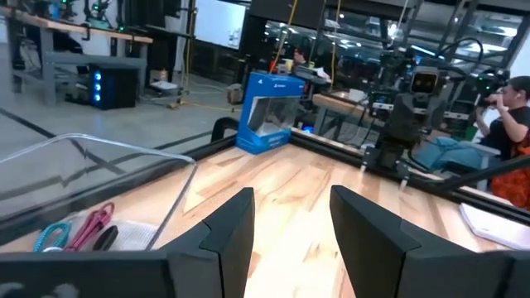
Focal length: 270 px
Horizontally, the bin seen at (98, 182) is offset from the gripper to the left.
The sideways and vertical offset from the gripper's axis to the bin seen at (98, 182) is 24.6 cm to the left and 11.2 cm down.
